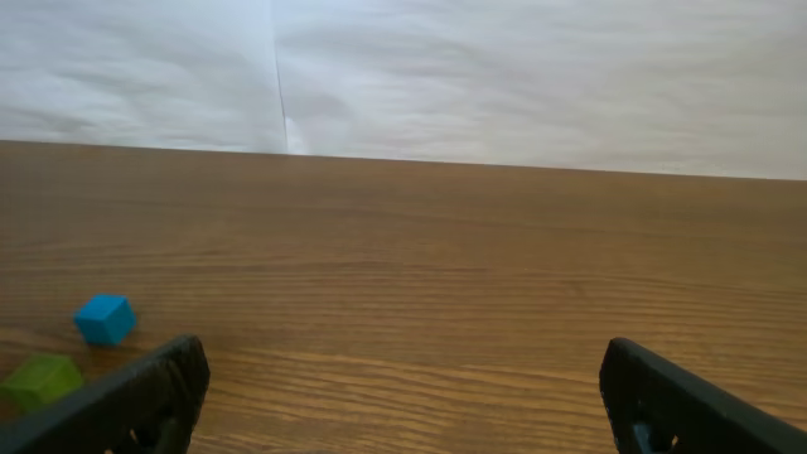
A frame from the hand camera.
* **shift to point the jaws at the green cube at <40, 378>:** 23.1 centimeters left; 13.2 centimeters down
* **end effector approach offset of the small blue cube at <104, 318>:** 16.3 centimeters
* **sideways move to the small blue cube at <104, 318>:** 22.7 centimeters left
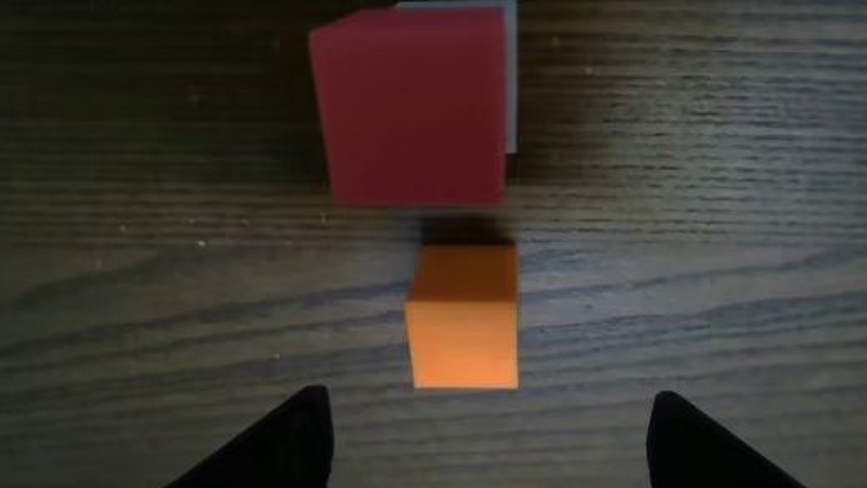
* **shift to point the jaws at the big red cube at <414, 106>:** 1.0 centimeters left; 5.5 centimeters up
* **end effector approach offset of the small orange cube at <463, 317>:** 3.1 centimeters
* **sideways move to the small orange cube at <463, 317>:** 0.7 centimeters left
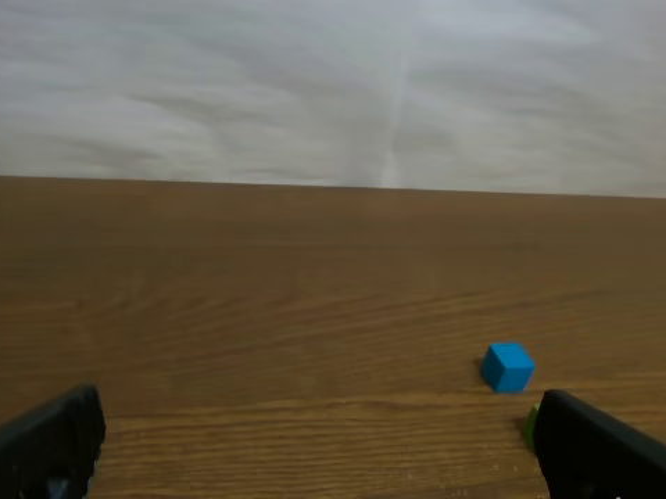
* **end effector approach offset of the blue cube at <507, 366>:** 20.1 centimeters
* **sideways move to the blue cube at <507, 366>:** 13.3 centimeters right
